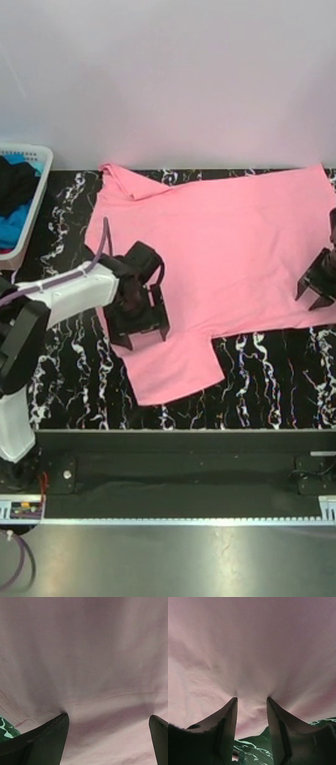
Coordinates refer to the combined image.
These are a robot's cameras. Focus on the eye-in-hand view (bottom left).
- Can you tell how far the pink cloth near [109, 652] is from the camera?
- 11.4 cm
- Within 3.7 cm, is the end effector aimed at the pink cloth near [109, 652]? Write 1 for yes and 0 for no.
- 0
